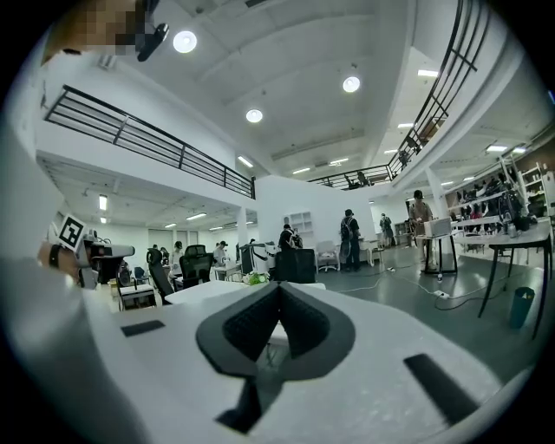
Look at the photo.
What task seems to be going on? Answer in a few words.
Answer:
No clear task; gripper is empty
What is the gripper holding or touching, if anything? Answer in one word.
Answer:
Nothing
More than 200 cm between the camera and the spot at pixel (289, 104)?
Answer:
yep
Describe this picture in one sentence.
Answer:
A fisheye view past a black gripper shows a large white room with people, desks, chairs and shelves, and an upper level with dark railings.
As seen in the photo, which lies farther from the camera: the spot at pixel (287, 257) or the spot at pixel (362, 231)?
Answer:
the spot at pixel (362, 231)
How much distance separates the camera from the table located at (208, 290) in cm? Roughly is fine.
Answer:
roughly 99 cm
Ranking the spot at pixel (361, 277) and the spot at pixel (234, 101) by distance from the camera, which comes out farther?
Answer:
the spot at pixel (234, 101)
